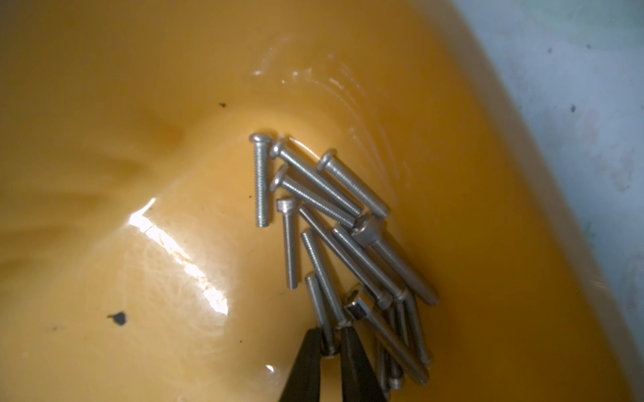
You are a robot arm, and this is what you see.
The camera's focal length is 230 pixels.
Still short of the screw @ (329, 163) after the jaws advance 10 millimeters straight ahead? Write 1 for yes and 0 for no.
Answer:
1
